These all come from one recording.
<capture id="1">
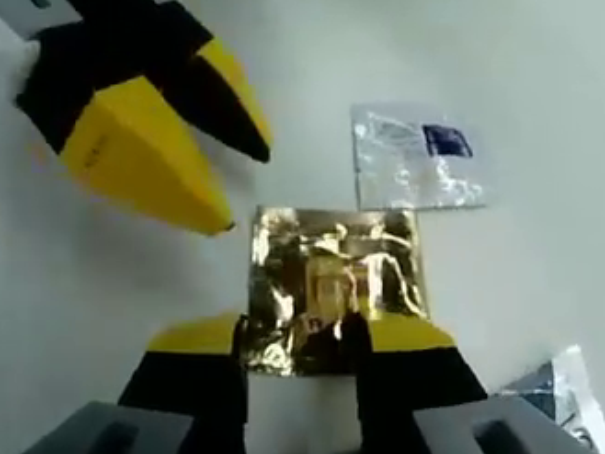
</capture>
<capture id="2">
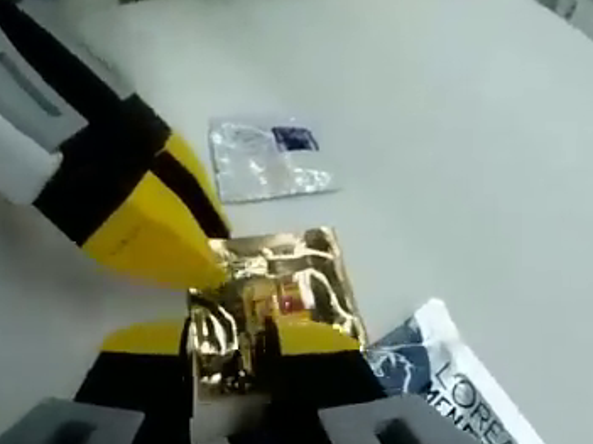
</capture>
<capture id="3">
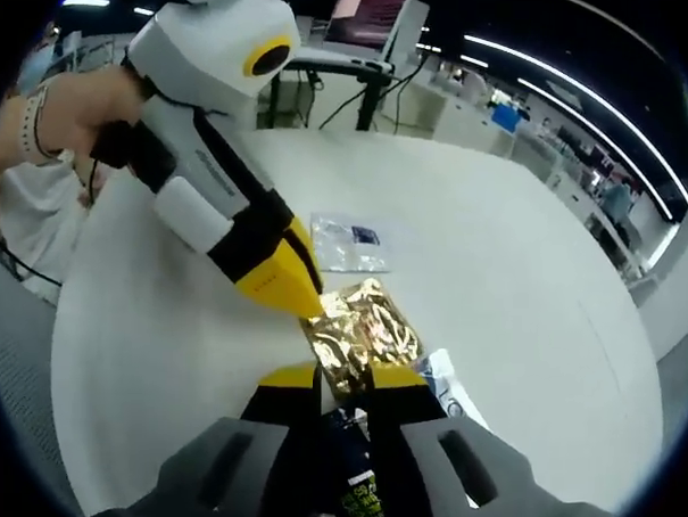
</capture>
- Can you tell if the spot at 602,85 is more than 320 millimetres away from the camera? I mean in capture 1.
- No
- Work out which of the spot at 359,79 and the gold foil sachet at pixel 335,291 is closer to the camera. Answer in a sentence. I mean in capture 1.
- I'd say the gold foil sachet at pixel 335,291.
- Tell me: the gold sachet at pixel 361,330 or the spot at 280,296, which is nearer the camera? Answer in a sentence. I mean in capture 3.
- The spot at 280,296 is closest.
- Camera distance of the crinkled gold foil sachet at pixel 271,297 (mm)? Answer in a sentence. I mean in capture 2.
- Its depth is about 136 millimetres.
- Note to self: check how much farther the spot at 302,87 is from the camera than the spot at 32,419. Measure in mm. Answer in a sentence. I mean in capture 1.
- The spot at 302,87 sits 89 millimetres further back.
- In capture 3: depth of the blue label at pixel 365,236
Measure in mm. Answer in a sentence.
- I'd say 203 millimetres.
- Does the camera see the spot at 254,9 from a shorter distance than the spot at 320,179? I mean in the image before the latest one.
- No
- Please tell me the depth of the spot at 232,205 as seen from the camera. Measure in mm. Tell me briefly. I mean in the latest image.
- Maybe 87 millimetres.
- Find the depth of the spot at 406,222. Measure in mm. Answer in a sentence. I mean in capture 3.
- It's about 230 millimetres away.
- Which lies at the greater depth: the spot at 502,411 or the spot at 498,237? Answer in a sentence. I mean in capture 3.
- The spot at 498,237 is farther.
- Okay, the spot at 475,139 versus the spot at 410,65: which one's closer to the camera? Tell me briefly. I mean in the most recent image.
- The spot at 475,139, by the look of it.
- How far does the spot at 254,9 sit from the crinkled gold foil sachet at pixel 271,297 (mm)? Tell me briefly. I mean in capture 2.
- Approximately 285 millimetres.
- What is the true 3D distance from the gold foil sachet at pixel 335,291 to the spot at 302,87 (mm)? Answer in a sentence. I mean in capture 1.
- That's roughly 114 millimetres.
